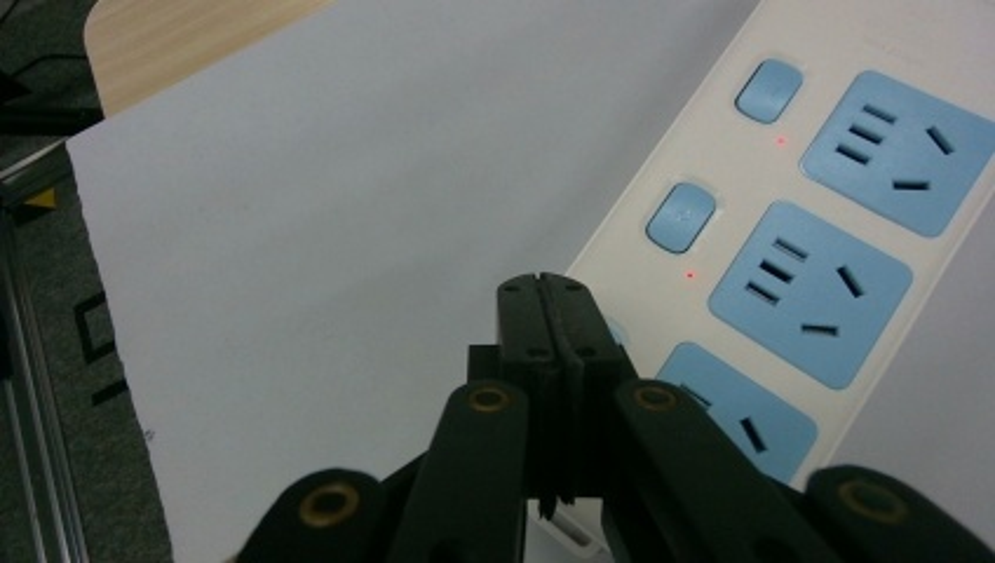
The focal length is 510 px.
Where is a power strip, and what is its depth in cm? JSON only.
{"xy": [808, 198], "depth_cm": 12.1}
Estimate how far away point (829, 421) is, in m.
0.109
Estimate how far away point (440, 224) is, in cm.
16.7
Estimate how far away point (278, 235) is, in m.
0.174
